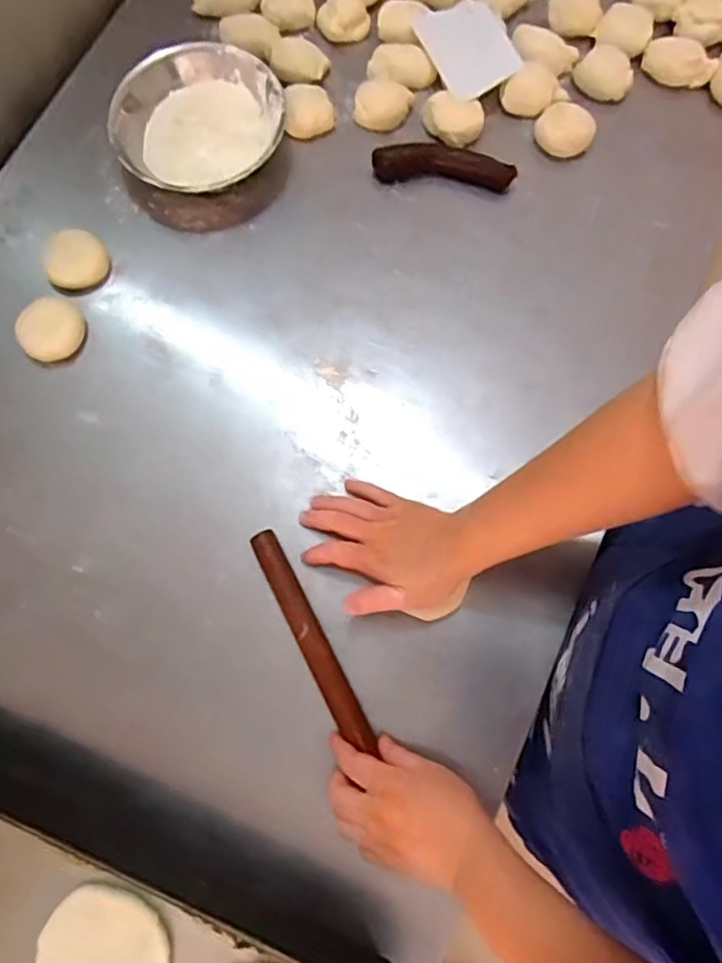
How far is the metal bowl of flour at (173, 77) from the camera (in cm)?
66.6
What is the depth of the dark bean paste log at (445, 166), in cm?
67.5
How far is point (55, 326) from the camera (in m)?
0.62
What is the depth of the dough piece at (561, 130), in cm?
67.6
